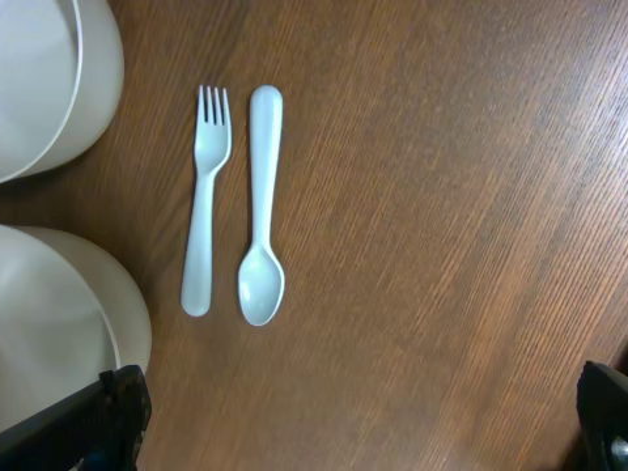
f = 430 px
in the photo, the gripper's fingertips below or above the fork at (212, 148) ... below
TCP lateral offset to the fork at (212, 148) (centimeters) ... left by 9.7
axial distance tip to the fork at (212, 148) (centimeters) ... 21.5
